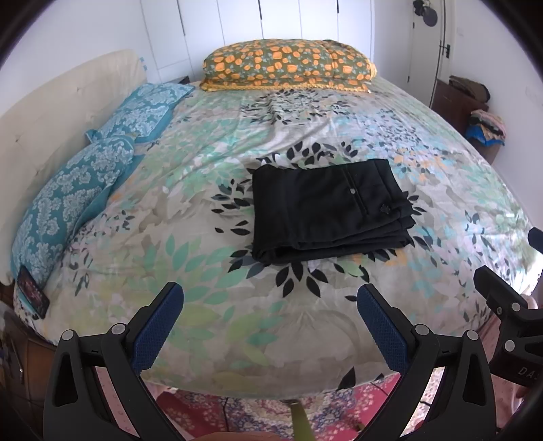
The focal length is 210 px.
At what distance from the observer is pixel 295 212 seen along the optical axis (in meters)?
0.371

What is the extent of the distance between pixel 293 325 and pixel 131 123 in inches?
40.19

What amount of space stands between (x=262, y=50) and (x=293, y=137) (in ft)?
2.123

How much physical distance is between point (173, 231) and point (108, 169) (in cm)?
44.6

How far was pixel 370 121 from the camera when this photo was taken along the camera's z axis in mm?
661

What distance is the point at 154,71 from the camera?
158.6 cm

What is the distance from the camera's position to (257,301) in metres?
0.317

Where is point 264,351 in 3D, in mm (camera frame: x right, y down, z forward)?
(-7, 182, 262)

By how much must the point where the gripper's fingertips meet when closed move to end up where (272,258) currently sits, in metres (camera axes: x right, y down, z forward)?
(0.007, 0.022, 0.221)

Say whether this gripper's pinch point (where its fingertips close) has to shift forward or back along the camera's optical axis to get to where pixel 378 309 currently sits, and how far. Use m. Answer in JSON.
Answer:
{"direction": "back", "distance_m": 0.047}

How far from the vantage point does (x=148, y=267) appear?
0.374 metres

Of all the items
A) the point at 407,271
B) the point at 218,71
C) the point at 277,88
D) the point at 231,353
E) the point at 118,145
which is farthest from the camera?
the point at 277,88

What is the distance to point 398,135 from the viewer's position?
0.590 m

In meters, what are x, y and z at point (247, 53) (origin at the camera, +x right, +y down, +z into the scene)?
(-0.110, -0.865, 0.797)

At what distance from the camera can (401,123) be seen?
2.115ft

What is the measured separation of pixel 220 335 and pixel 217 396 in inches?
4.13

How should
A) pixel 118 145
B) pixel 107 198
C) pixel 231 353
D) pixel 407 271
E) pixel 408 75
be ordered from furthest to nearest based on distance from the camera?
pixel 408 75 → pixel 118 145 → pixel 107 198 → pixel 407 271 → pixel 231 353

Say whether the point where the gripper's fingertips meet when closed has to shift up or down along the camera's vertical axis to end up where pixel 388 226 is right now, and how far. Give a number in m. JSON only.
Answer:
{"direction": "up", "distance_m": 0.031}

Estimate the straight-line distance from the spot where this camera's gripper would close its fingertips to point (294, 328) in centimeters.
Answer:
19.5

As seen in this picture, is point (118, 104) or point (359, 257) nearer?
point (359, 257)

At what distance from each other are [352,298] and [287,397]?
0.603ft

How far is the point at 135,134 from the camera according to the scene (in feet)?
2.257

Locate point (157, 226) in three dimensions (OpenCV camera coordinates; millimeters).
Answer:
(-264, 5, 447)

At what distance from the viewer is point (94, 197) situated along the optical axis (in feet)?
1.661

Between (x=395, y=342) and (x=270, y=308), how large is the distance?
0.852ft

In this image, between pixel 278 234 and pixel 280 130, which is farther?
pixel 280 130

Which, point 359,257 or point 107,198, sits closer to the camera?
point 359,257
